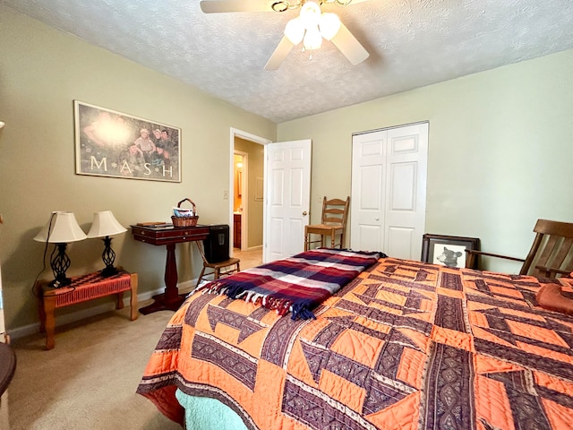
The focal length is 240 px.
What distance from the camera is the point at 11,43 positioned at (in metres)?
1.79

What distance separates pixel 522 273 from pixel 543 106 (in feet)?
5.20

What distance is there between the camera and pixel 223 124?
10.8 feet

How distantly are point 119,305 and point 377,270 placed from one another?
2.47m

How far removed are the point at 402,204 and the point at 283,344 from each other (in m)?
2.76

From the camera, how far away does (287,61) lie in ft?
7.64

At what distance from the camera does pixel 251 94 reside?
3.05m

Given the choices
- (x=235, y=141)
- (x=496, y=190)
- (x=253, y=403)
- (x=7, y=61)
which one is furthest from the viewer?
(x=235, y=141)

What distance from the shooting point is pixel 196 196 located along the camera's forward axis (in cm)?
306

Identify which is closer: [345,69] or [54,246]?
[54,246]

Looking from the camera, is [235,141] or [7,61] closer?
[7,61]

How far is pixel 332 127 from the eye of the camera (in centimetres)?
361

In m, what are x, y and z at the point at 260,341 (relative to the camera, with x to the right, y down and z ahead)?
(-0.09, 0.45, 0.85)

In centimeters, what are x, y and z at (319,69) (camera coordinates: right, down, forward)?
(33, -149, 247)

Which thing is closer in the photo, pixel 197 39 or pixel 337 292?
pixel 337 292

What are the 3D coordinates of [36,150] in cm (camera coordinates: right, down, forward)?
(-199, -52, 191)

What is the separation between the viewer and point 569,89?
2.14 metres

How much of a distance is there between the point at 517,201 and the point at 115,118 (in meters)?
4.02

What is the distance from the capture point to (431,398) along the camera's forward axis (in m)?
0.57

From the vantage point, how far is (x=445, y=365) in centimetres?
65

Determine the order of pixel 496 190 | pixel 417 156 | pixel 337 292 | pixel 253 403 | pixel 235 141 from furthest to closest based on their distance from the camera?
1. pixel 235 141
2. pixel 417 156
3. pixel 496 190
4. pixel 337 292
5. pixel 253 403

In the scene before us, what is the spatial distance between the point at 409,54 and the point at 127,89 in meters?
2.72

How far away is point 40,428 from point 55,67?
2.49m
